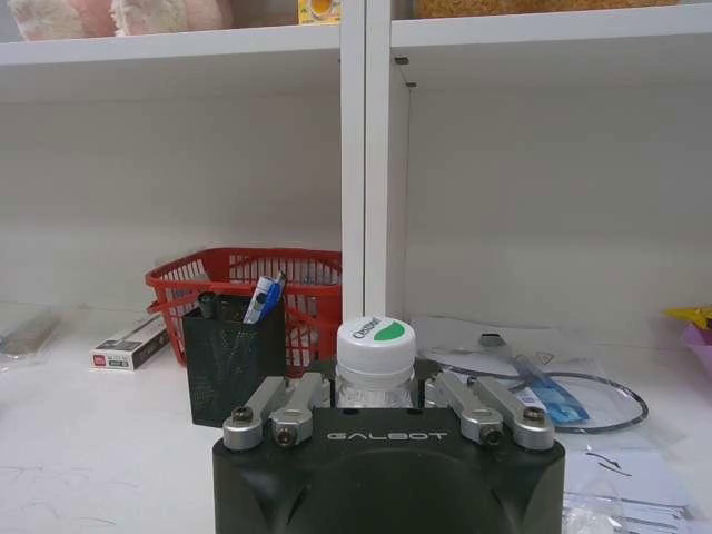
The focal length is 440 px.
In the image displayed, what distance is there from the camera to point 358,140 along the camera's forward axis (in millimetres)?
345

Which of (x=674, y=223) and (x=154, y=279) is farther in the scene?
(x=674, y=223)

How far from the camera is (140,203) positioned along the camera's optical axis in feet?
2.162

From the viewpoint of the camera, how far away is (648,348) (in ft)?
1.859

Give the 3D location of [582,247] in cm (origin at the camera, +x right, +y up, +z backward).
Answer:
(29.6, 2.9, -55.6)

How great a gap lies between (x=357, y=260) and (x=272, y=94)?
1.039 ft

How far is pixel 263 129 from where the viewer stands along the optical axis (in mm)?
596

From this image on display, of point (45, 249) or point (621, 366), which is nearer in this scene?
point (621, 366)

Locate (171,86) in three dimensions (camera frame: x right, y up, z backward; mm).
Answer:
(-206, 211, -497)

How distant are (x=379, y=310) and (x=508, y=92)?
1.097 feet

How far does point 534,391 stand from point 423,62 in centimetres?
31.9

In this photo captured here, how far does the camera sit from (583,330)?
0.582 meters

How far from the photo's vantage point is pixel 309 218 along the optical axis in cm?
61.6

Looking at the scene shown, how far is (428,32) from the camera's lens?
1.035 ft

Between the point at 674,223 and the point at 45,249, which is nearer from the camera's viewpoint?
the point at 674,223

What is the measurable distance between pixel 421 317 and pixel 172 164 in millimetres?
421

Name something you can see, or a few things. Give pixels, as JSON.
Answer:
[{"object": "bottle", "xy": [374, 354]}]

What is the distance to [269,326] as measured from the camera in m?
0.404
